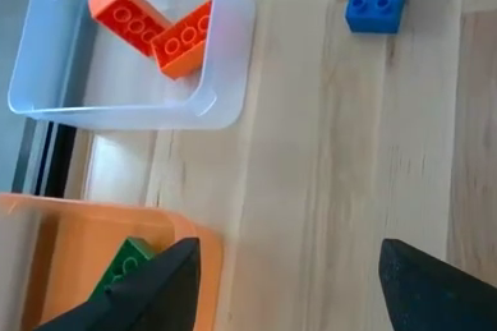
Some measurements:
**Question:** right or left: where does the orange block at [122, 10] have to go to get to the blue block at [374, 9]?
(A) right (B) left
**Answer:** A

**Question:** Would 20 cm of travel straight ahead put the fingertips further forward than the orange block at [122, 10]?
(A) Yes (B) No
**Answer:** B

